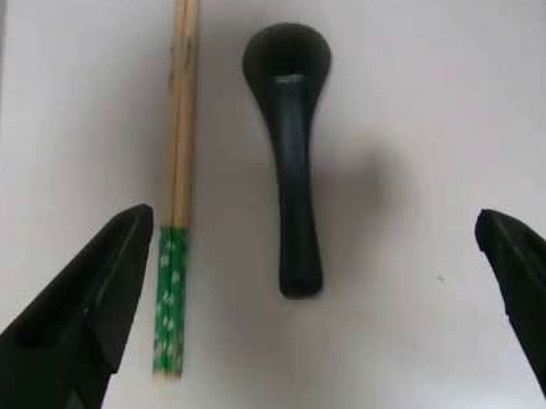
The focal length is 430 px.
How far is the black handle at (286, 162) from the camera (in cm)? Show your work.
True size ≈ 14.3 cm
Opposite edges: (286, 24), (286, 296)
Size in the image = 296 - 24 = 272 px
Distance = focal length × true size / size in the image = 430 × 14.3 / 272 = 22.6 cm
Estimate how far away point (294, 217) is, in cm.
22.3
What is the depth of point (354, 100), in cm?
23.2
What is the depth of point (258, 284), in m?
0.232
